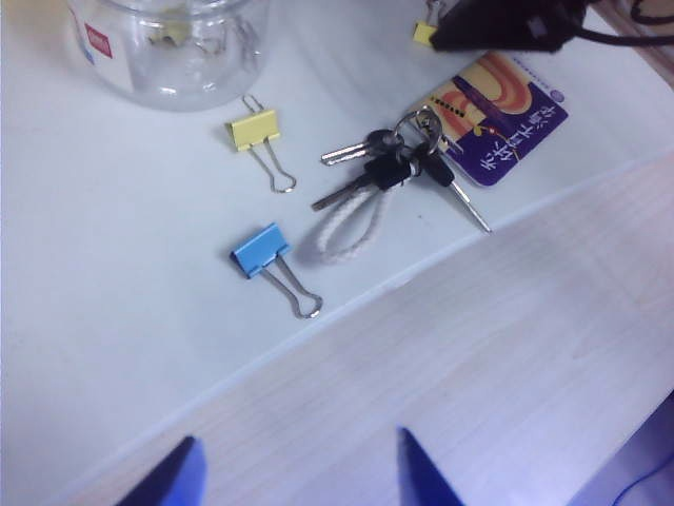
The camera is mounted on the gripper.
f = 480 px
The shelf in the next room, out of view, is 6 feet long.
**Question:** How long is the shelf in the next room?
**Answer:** The shelf in the next room is 6 feet long.

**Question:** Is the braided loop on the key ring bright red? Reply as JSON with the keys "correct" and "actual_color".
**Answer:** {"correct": false, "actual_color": "white"}

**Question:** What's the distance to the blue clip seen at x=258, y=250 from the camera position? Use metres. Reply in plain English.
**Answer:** The blue clip seen at x=258, y=250 is at a depth of 0.226 metres.

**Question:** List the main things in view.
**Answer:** Clear jar, binder clips, keys, purple card, black cable

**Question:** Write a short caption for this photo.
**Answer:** Keys and binder clips on a table

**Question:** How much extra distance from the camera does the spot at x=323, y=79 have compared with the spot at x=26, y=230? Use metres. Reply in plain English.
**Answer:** The distance from the camera to the spot at x=323, y=79 exceeds that to the spot at x=26, y=230 by 0.077 metres.

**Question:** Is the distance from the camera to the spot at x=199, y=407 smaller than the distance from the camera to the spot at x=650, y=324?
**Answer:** Yes

